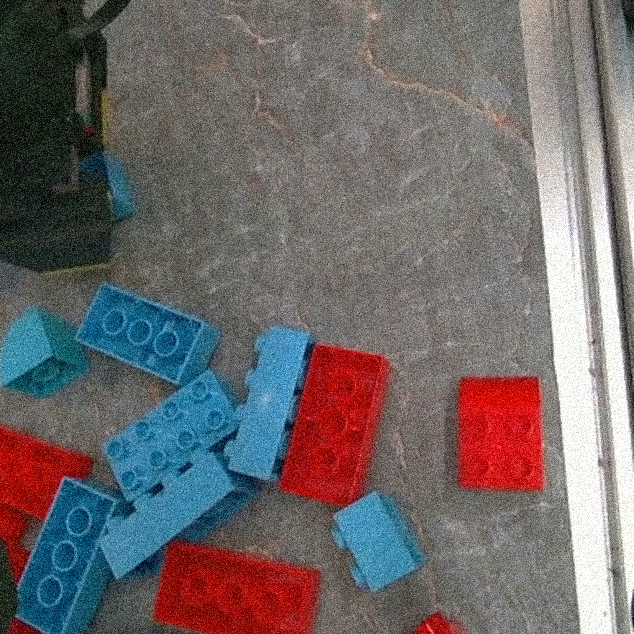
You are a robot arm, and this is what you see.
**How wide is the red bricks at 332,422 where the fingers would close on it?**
35mm

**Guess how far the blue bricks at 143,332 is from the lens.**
318mm

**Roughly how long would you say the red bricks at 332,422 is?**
64mm

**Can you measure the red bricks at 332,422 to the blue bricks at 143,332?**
108mm

